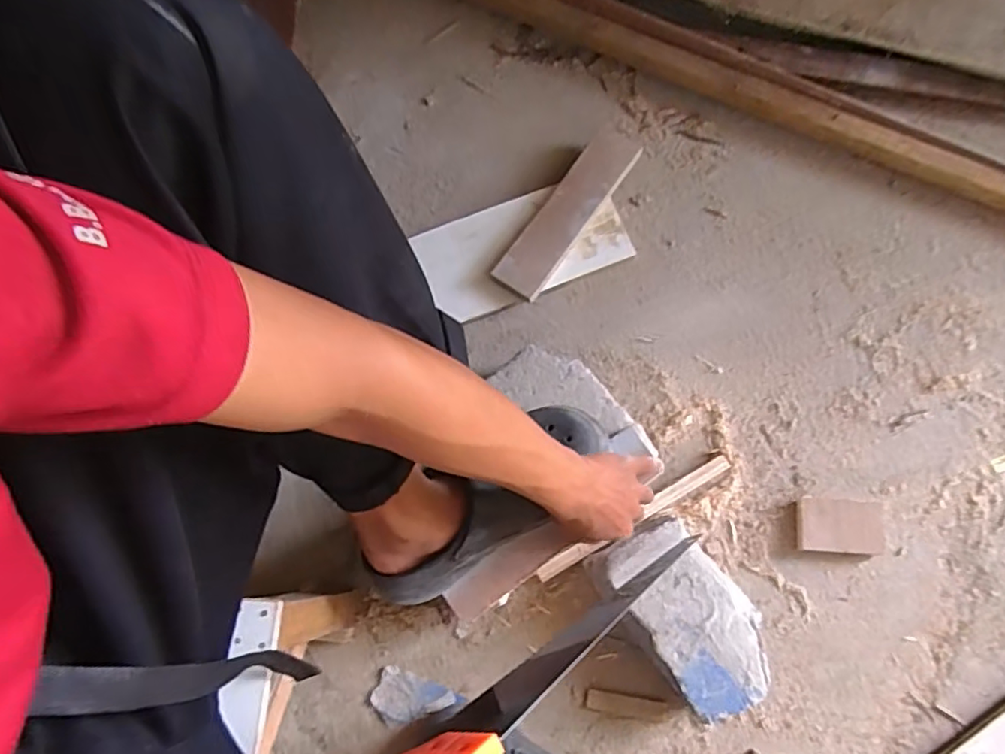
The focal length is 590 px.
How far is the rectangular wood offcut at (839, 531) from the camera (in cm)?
70.6
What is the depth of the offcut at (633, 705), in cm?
67.4
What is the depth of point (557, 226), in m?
0.76
